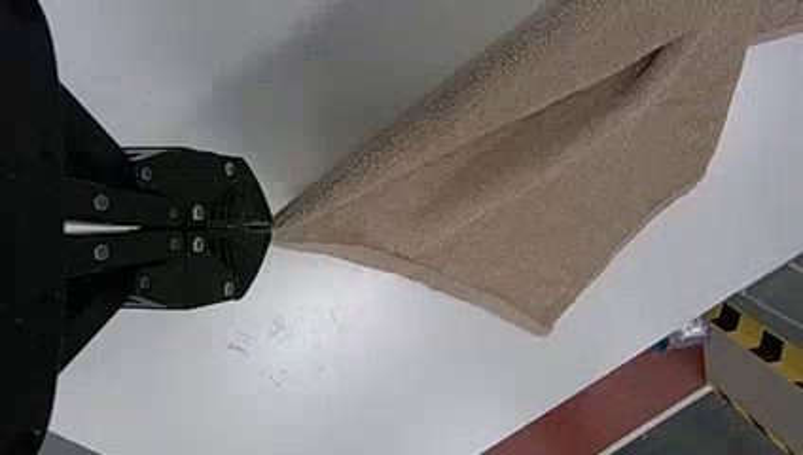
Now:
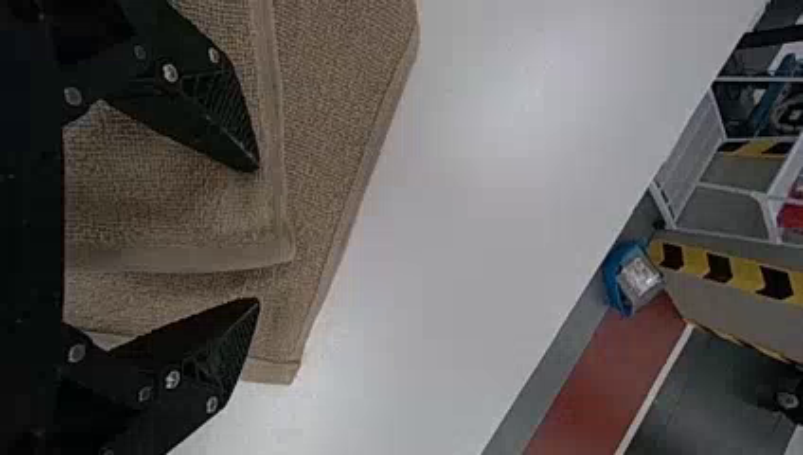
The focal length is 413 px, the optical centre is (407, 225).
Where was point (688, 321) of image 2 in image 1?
[709, 382]
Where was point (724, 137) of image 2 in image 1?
out of view
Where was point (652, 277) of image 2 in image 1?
[699, 328]
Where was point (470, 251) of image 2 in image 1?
[664, 255]
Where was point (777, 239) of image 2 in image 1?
out of view
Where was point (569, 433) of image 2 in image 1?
[557, 426]
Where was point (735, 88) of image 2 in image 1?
out of view
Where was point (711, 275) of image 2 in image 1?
[757, 350]
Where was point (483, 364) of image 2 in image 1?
[628, 327]
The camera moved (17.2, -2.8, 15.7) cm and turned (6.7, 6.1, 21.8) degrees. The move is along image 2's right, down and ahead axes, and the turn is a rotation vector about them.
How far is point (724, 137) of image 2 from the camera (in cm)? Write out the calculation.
Match in image 1: out of view, so can't triangulate
Depth ≈ 198.1 cm
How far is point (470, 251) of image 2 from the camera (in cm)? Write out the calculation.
Match in image 1: (664, 255)
Lens distortion: small
Without the rotation = (664, 255) rotated by (-6.7, -6.1, -21.8) degrees = (610, 215)
Parallax in x = 610 - 470 = 140 px
Pixels from centre = 610 - 407 = 203 px
Depth = (focal length × move right - pixels from centre × move ahead) / parallax = (413 × 17.2 - 203 × 15.7) / 140 = (7103.6 - 3187.1) / 140 = 3916.5 / 140 = 28.0 cm
